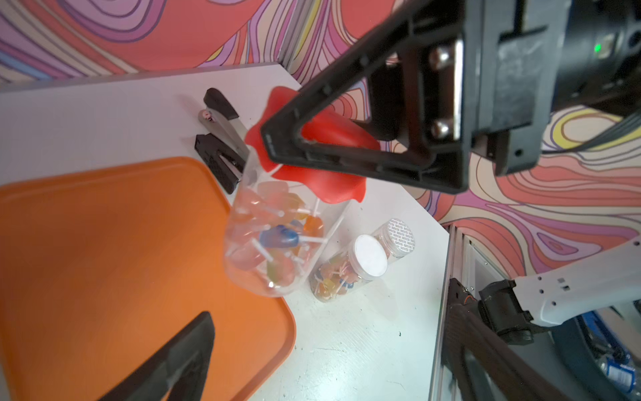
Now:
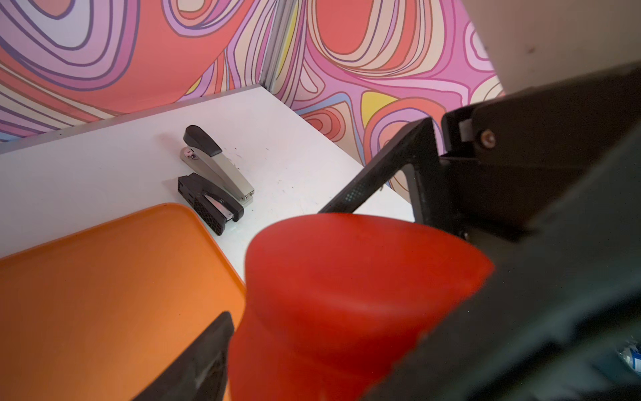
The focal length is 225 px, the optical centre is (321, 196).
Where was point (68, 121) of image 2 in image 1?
[97, 69]
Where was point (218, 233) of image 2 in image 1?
[229, 191]
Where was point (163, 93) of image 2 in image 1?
[185, 56]
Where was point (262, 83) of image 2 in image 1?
[280, 62]
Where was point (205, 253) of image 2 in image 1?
[216, 208]
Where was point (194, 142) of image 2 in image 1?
[213, 103]
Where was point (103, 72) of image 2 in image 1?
[133, 26]
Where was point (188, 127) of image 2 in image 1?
[209, 89]
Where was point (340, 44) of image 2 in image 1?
[360, 30]
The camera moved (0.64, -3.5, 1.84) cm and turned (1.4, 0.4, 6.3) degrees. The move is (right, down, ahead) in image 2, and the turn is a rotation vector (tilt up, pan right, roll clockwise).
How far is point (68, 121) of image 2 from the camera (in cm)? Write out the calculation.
Match in image 1: (97, 69)
Lens distortion: small, but non-square pixels can throw off triangulation
Depth: about 36.8 cm
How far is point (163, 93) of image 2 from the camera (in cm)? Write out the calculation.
Match in image 1: (185, 56)
Lens distortion: small, but non-square pixels can throw off triangulation
Depth: about 47.8 cm
